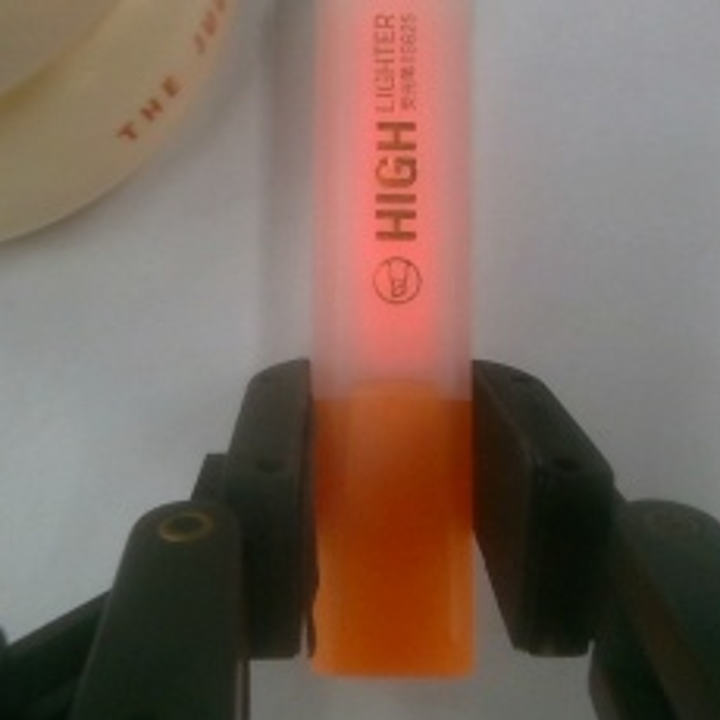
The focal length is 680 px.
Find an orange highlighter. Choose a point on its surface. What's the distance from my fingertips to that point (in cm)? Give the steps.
Where the fingertips would meet: at (387, 414), depth ≈ 11.2 cm
Orange highlighter: at (392, 461), depth ≈ 8.3 cm
Forward = object depth − fingertip depth = 8.3 − 11.2 = -2.9 cm
Right of the fingertips ≈ -0.2 cm
Down from the fingertips ≈ 0.4 cm
Distance = √(forward² + right² + down²) = √((-2.9)² + (-0.2)² + 0.4²) = 2.9 cm
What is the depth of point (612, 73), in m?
0.123
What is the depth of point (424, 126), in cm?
8.9
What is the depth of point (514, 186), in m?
0.119
